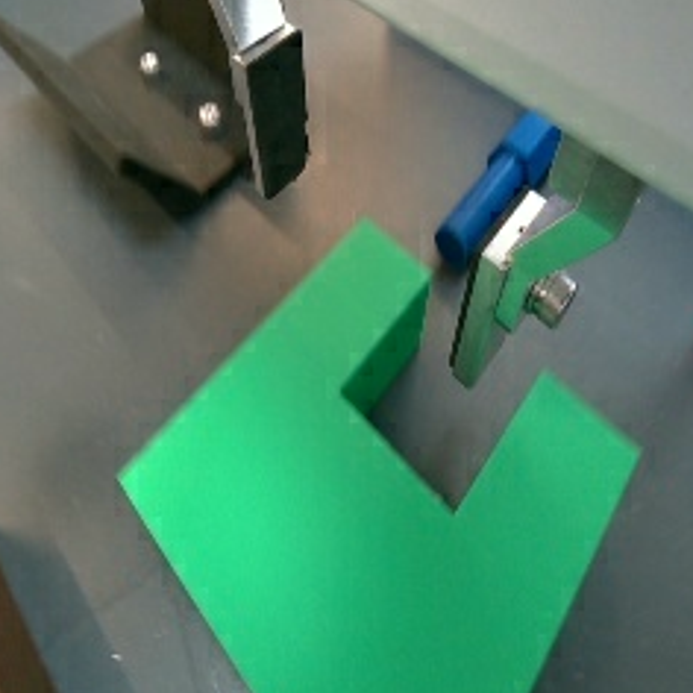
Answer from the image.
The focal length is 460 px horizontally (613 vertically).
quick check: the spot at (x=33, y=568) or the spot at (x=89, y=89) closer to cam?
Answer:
the spot at (x=33, y=568)
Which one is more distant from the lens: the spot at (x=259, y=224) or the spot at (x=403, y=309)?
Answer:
the spot at (x=259, y=224)
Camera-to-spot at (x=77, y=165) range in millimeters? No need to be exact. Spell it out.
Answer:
two hundred twenty-one millimetres
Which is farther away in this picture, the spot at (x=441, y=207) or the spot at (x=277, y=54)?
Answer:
the spot at (x=441, y=207)
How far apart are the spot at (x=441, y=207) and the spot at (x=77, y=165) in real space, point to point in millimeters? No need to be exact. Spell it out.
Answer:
one hundred seventy-six millimetres
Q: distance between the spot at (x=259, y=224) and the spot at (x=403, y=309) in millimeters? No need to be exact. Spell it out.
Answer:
eighty-seven millimetres
